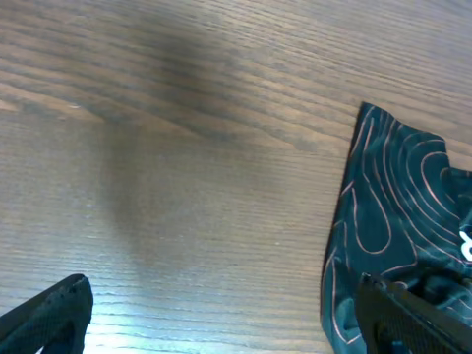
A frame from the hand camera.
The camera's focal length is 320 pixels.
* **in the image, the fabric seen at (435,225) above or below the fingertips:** above
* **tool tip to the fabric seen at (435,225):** 291 mm
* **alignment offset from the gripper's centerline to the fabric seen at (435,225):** 202 mm to the right, 103 mm down
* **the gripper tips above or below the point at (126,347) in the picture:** above
